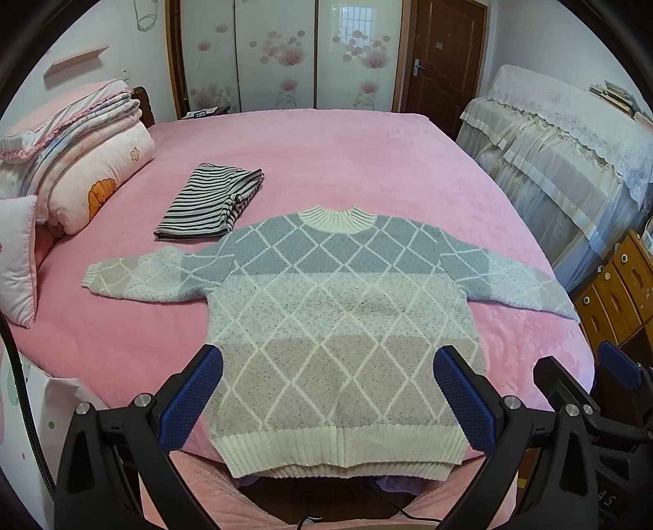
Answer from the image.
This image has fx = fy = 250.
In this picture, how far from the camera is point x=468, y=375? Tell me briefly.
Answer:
The estimated depth of point x=468, y=375 from the camera is 8.1cm.
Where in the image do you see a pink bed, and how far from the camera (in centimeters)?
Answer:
x=347, y=163, 75.2cm
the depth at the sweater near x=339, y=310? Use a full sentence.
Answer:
In this image, the depth of the sweater near x=339, y=310 is roughly 38.7cm.
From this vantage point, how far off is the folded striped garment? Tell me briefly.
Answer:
The camera depth at the folded striped garment is 55.0cm.
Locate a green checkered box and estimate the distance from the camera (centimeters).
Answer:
This image doesn't seem to have a green checkered box in it.
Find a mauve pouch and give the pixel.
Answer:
I don't see any mauve pouch in this image.
